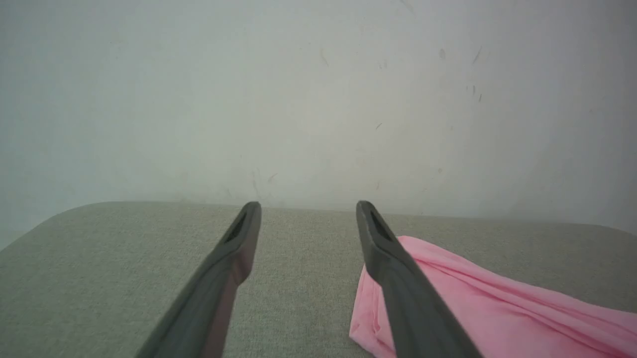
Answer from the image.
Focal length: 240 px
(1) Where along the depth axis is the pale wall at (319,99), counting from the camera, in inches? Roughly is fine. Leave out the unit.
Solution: 17
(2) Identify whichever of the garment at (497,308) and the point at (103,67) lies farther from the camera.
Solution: point at (103,67)
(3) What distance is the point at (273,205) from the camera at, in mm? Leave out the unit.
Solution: 538
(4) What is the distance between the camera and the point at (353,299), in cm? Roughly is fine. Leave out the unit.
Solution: 24
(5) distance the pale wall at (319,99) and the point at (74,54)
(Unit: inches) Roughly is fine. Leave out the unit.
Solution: 16
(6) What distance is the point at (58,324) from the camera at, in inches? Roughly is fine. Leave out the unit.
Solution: 8
